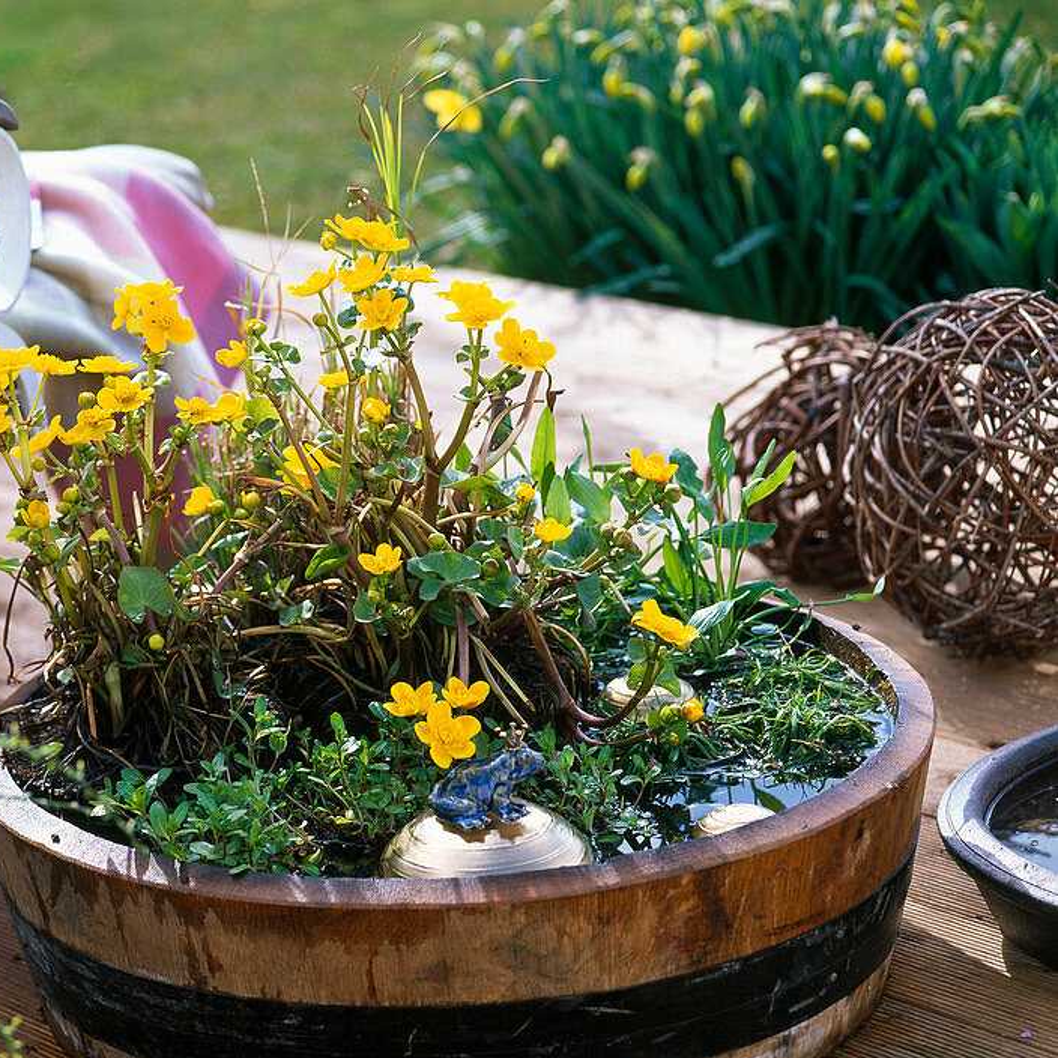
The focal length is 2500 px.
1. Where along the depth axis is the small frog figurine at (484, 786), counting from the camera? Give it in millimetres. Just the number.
1677
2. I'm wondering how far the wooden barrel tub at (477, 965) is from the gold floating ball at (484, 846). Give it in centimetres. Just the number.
8.4
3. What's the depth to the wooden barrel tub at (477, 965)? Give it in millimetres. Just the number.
1620
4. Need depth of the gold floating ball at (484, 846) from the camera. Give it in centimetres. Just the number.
166.1
